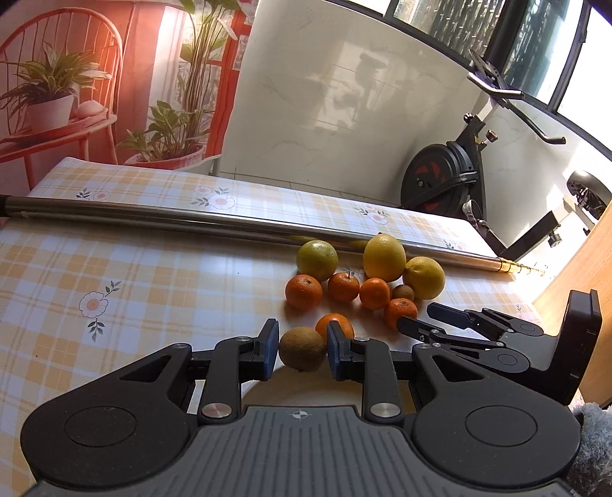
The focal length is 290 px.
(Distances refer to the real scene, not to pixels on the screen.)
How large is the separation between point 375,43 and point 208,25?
815 mm

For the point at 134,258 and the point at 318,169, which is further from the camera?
the point at 318,169

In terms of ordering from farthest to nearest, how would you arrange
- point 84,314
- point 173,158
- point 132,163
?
1. point 173,158
2. point 132,163
3. point 84,314

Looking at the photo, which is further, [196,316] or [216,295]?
[216,295]

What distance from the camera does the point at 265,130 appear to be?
4.287ft

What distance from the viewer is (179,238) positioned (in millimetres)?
319

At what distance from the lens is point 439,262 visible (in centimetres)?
43.5

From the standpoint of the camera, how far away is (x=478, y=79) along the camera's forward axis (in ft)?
2.436

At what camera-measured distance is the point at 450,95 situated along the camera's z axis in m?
1.245

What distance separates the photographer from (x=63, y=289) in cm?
21.5

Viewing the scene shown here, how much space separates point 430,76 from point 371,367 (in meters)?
1.629

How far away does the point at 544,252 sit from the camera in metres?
0.710

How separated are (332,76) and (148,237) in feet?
4.124

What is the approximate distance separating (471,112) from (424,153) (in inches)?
18.39

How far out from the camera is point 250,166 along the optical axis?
1.430 m

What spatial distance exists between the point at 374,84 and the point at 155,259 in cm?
138.5

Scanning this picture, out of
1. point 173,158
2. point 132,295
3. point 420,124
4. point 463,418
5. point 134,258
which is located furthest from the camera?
point 420,124

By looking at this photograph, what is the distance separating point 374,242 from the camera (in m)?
0.349

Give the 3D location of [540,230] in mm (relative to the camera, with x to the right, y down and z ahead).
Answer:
(817, -99, 718)

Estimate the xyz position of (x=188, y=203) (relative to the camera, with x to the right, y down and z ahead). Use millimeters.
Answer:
(-157, -78, 374)

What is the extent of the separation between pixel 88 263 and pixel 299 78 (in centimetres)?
126.1

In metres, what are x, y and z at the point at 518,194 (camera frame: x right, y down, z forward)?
(1.035, -0.309, 1.046)

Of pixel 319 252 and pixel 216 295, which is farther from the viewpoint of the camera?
pixel 319 252
